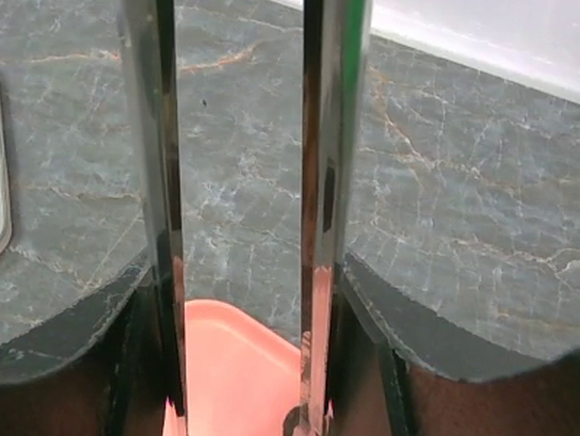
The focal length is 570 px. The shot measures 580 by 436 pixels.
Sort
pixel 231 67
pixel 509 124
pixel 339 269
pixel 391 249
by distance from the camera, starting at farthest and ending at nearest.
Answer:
pixel 231 67 → pixel 509 124 → pixel 391 249 → pixel 339 269

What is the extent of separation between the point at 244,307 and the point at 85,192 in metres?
0.132

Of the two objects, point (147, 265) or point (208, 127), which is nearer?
point (147, 265)

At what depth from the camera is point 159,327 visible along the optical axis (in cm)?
11.0

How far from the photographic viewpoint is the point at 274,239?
1.109 feet

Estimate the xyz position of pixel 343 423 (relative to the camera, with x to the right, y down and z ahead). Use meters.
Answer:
(0.010, 0.038, 0.110)

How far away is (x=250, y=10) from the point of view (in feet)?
1.490

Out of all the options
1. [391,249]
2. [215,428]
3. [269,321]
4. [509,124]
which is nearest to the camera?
[215,428]

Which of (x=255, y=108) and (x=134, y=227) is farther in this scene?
(x=255, y=108)

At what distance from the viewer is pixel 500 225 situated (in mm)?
340

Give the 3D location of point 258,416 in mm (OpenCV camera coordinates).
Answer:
(-16, 95, 280)

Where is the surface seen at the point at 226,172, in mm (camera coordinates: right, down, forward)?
(-41, -30, 365)

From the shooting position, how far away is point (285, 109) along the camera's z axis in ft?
1.290

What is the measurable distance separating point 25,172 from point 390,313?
0.337m

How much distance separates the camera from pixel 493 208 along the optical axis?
0.346 metres

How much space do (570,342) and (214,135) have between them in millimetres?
241

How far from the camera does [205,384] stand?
288mm

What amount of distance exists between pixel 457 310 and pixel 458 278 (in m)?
0.019

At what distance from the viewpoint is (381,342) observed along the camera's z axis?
0.084 meters

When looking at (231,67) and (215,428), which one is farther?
(231,67)

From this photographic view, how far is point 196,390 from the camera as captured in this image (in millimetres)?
287

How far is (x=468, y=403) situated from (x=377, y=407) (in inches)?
1.37

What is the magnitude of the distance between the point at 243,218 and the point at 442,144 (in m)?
0.139
